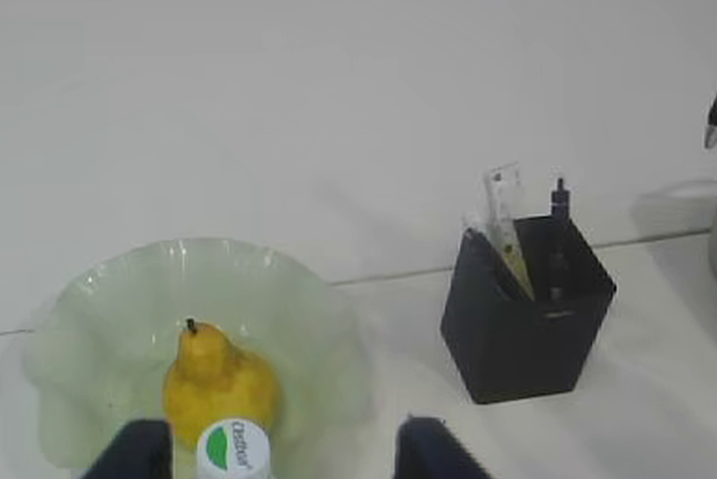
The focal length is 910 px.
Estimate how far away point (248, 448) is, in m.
0.382
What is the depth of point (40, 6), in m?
0.992
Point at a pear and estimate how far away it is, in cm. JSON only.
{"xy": [216, 381], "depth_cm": 54.7}
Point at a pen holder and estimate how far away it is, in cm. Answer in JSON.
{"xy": [518, 347], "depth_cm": 58.2}
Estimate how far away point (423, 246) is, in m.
0.735
